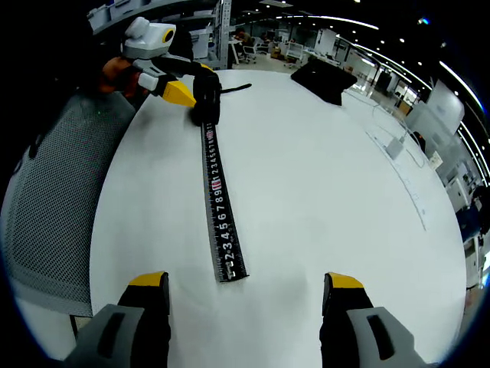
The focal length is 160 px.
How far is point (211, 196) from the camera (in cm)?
17.0
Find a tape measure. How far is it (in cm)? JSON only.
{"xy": [223, 237], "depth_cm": 14.5}
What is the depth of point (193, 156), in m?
0.208
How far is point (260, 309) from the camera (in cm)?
11.9
